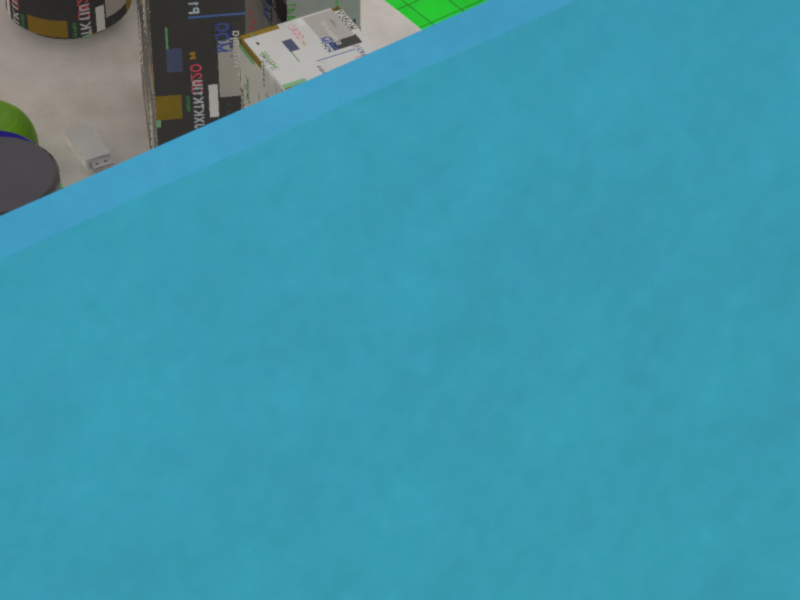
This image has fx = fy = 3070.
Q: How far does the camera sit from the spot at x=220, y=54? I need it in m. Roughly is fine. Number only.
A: 1.8
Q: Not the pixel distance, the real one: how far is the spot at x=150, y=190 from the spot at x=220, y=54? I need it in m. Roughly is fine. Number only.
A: 0.8
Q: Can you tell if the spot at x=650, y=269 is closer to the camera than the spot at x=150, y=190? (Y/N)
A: N
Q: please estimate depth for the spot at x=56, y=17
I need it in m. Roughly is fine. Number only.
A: 2.1
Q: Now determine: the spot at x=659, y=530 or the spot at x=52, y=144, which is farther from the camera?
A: spot at x=52, y=144
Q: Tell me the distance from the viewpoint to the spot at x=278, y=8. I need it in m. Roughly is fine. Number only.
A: 2.0
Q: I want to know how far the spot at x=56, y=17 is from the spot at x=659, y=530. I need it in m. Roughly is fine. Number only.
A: 0.8
